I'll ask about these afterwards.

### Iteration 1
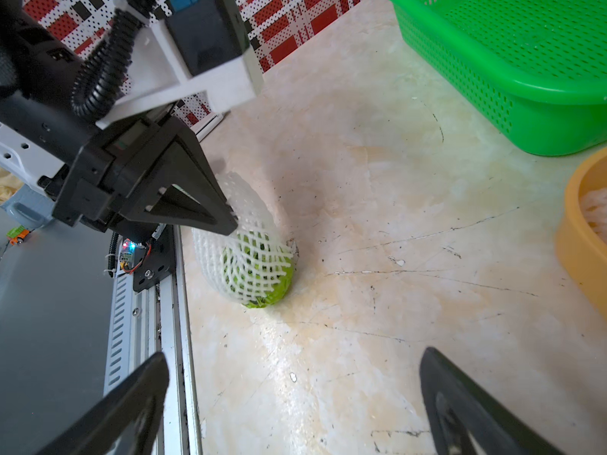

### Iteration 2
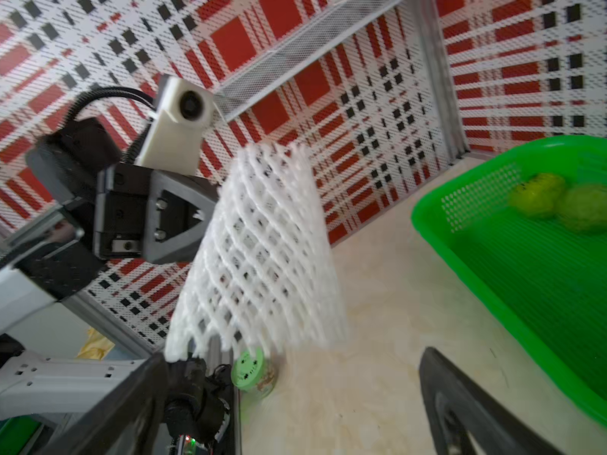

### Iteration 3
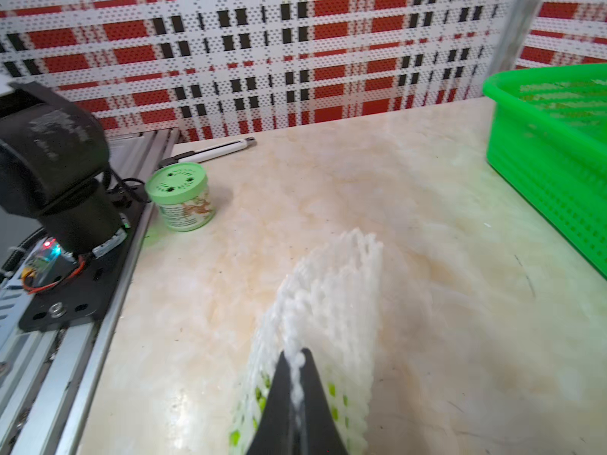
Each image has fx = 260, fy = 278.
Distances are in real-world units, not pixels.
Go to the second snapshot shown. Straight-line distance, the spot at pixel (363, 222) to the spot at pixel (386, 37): 428 mm.
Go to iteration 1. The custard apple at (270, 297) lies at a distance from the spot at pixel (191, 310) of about 128 mm.
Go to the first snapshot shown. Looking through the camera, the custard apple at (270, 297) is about 260 mm away.
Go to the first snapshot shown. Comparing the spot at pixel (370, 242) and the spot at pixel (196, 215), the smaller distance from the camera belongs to the spot at pixel (196, 215).
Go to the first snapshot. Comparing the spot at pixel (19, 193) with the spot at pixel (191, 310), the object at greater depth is the spot at pixel (19, 193).
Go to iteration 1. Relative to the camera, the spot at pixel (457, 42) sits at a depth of 231 mm.
